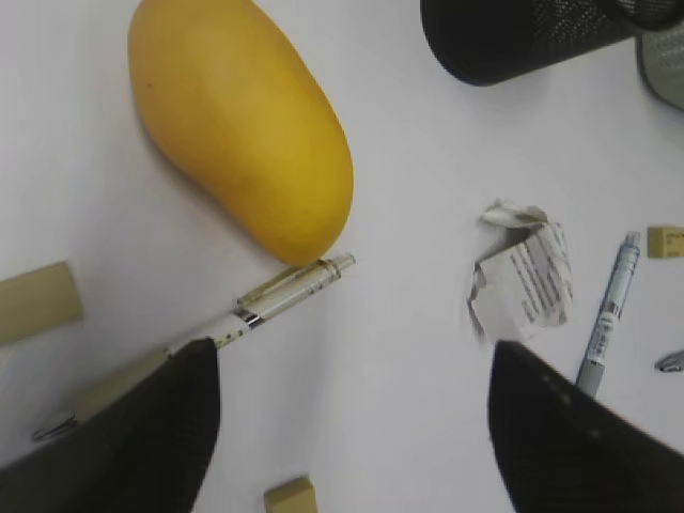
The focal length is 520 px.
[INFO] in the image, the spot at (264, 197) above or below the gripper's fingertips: above
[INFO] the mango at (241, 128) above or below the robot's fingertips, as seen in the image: above
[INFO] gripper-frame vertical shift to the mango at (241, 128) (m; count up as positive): 0.04
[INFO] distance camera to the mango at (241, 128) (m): 0.18
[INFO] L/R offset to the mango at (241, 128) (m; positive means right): -0.04
